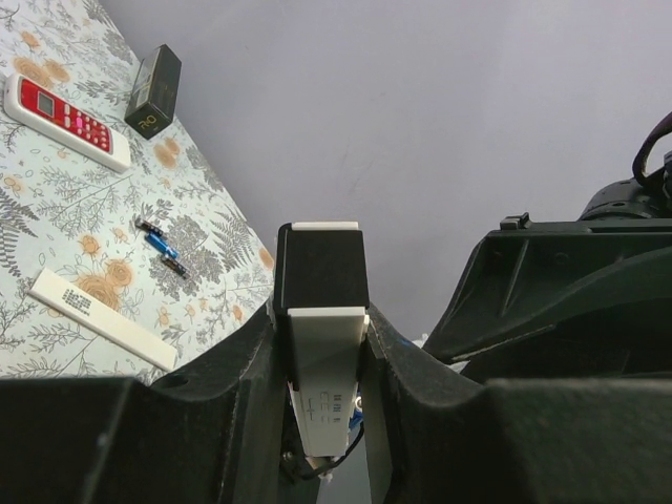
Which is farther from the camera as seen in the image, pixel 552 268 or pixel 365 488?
pixel 365 488

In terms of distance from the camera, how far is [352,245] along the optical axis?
107 millimetres

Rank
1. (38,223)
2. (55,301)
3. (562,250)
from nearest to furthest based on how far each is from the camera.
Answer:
(562,250), (55,301), (38,223)

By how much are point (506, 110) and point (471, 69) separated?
0.09 metres

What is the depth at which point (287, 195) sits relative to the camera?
0.76m

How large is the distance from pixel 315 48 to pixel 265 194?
0.860 feet

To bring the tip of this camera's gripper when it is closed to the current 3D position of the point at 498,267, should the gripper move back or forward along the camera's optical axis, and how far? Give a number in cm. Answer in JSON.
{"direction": "forward", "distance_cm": 5.7}

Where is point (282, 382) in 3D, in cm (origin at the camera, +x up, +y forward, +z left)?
(-3.7, 12.2, 1.3)

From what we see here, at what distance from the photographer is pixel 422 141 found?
697mm

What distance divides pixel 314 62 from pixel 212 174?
0.25m

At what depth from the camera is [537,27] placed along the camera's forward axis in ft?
2.01

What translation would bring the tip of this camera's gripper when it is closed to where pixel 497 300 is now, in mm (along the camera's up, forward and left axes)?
(-2, 36, -78)

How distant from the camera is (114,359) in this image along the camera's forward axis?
0.37m

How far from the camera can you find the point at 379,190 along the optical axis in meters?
0.74

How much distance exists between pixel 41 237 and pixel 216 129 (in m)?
0.43

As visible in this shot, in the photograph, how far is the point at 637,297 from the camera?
6.39 inches

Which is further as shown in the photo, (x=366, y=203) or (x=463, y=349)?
(x=366, y=203)

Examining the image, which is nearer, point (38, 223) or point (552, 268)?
point (552, 268)

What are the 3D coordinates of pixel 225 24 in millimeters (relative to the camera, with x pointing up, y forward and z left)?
(380, 670, 168)

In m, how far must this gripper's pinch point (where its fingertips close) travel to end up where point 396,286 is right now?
0.66

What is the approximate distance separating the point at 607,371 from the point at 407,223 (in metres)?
0.58

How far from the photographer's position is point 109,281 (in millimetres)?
402

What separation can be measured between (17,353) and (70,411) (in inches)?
13.46

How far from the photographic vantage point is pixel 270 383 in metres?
0.10

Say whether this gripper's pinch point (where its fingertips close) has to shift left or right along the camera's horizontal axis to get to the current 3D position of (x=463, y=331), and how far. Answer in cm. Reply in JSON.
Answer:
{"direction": "right", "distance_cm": 5.9}

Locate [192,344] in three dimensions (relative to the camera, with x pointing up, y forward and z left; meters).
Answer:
(-0.101, 0.465, 0.153)

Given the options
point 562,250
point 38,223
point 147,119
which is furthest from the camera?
point 147,119
